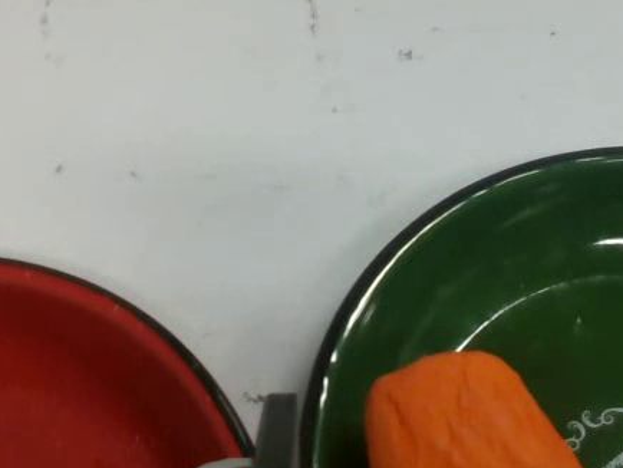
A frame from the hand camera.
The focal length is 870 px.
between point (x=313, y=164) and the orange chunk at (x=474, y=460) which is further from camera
point (x=313, y=164)
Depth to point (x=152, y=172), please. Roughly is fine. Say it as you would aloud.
thirty-four centimetres
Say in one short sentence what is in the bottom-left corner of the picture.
It is part of a red dish with a dark rim.
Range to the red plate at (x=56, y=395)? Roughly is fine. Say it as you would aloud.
twenty-nine centimetres
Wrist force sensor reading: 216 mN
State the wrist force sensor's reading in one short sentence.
The wrist force sensor reads 216 mN.
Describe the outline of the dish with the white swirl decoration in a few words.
Round, with a curved rim
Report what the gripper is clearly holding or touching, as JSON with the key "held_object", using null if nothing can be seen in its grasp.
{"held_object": null}
